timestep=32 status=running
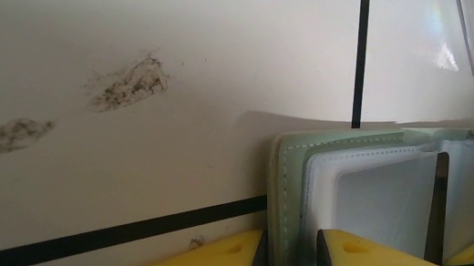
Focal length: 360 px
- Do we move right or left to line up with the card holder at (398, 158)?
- My answer: right.
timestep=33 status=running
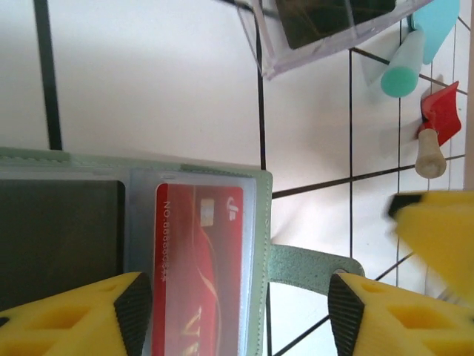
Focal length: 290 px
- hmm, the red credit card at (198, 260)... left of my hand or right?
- The red credit card at (198, 260)? left.
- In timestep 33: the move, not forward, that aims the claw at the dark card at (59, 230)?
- Move 0.058 m to the left and 0.017 m up.
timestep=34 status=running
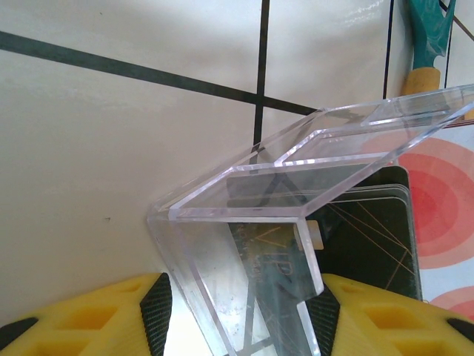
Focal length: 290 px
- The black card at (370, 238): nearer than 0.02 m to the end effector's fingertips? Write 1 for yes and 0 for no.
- 0
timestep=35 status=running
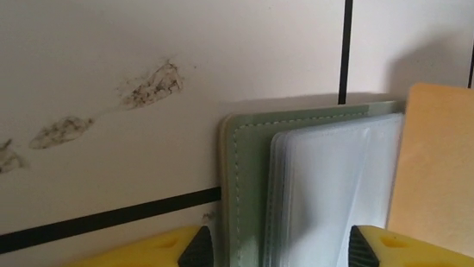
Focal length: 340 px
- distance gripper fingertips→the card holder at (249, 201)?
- Roughly 0.014 m.
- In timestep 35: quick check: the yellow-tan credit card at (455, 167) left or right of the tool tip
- It's right for the yellow-tan credit card at (455, 167).
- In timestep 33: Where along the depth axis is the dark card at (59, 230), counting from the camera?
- Approximately 0.093 m.
